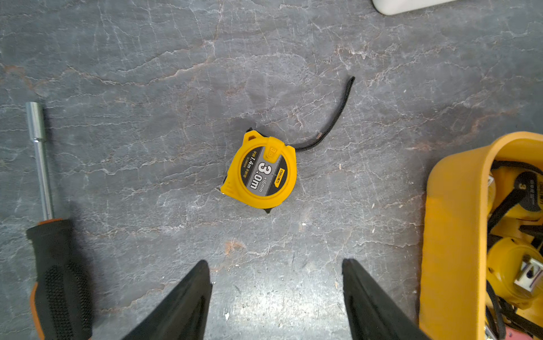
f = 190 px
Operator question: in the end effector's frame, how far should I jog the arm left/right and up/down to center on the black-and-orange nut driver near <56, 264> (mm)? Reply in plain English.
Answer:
You'd move 168 millimetres to the left and 42 millimetres down.
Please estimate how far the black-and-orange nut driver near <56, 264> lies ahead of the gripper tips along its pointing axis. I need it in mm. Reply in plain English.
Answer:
36 millimetres forward.
